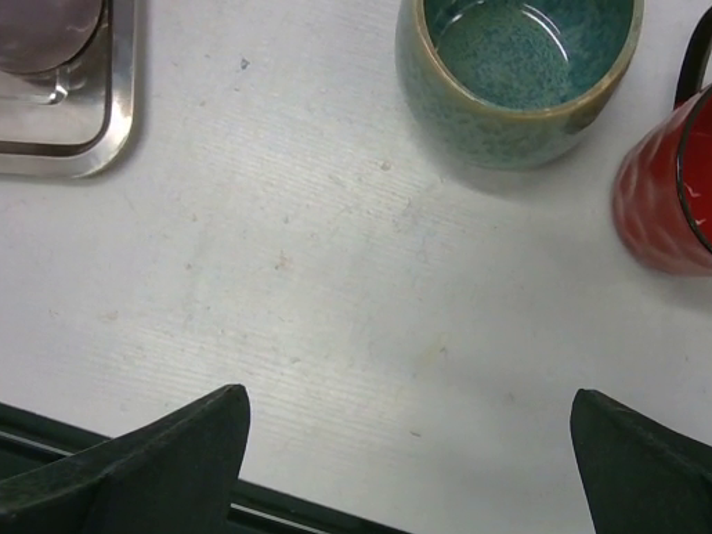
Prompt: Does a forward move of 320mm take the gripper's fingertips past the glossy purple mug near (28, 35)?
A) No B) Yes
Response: B

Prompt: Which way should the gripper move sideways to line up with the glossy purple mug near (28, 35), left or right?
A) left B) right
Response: A

